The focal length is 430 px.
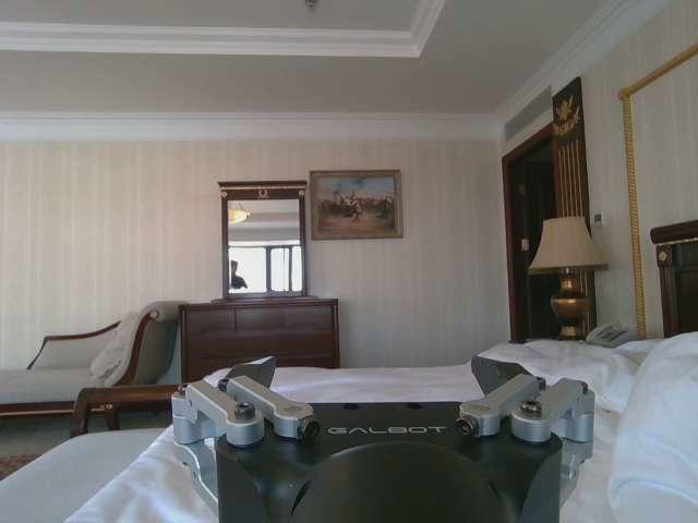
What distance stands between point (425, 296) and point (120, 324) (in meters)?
2.490

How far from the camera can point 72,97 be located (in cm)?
323.8

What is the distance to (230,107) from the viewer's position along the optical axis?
3498mm

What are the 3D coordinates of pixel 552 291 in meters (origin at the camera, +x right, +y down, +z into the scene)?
(1.697, 0.198, 3.612)

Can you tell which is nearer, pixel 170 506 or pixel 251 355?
pixel 170 506

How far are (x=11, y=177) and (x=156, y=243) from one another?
50.19 inches

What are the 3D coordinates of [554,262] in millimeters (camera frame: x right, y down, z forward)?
(1163, -34, 2448)

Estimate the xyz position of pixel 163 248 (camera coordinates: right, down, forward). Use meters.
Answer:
(-1.560, -0.158, 3.547)

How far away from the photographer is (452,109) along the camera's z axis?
372.0cm

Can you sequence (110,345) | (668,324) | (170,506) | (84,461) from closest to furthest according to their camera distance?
1. (170,506)
2. (84,461)
3. (668,324)
4. (110,345)

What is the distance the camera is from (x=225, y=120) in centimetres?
365.2

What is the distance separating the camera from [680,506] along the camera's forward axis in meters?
0.342

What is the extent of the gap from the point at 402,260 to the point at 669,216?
2007 mm

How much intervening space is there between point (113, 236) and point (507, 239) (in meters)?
3.335

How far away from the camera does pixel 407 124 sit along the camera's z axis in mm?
3824

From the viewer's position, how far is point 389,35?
2.807m

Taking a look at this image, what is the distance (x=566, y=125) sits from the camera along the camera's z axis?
2.848 m

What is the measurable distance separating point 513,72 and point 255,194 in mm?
2198

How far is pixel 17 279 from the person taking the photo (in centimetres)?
341.7

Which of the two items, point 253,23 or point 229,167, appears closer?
point 253,23

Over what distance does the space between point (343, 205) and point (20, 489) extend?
2946 mm

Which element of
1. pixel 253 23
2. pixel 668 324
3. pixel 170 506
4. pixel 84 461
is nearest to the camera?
pixel 170 506

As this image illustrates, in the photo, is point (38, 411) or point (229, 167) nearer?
point (38, 411)
